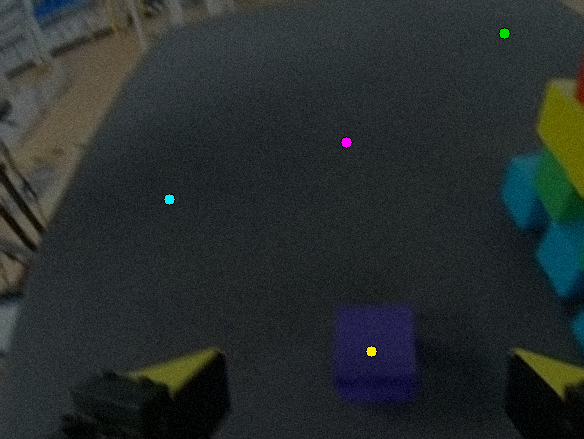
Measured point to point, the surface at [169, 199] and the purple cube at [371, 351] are 18.1 cm apart.
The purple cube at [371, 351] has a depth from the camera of 13.2 cm.
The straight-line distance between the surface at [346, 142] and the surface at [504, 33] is 28.9 cm.
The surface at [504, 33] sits 37.5 cm from the camera.
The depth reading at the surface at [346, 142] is 26.8 cm.
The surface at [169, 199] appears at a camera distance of 26.0 cm.
